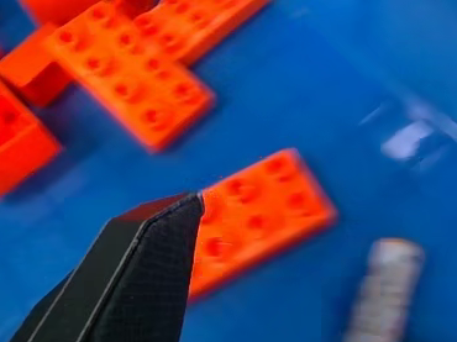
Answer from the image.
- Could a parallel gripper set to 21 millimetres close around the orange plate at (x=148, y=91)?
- No.
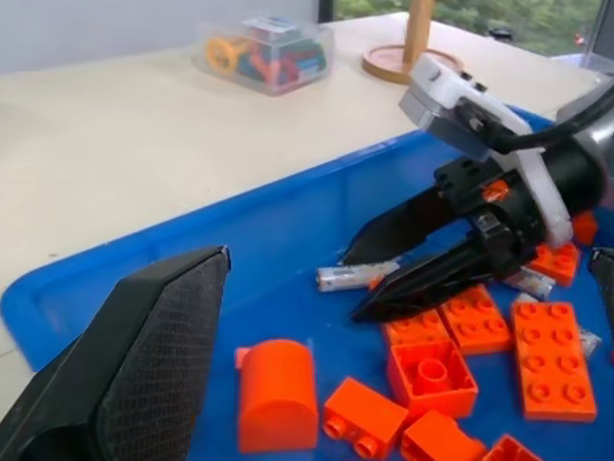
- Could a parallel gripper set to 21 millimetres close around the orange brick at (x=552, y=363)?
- No.
